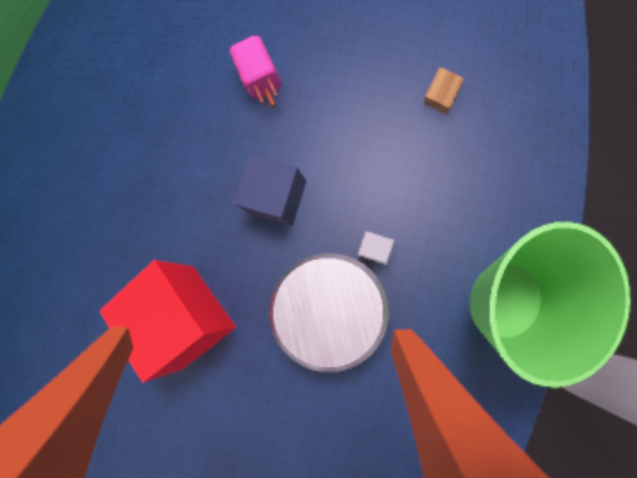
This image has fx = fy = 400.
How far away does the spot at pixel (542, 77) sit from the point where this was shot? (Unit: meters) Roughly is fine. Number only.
0.31
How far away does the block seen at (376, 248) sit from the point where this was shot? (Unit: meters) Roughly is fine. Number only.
0.29
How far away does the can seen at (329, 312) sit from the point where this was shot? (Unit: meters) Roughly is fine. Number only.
0.28
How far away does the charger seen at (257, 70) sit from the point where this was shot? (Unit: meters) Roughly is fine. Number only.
0.31
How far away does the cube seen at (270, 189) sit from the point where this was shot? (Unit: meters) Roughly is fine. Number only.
0.29
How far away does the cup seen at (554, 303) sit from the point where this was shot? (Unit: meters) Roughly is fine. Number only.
0.26
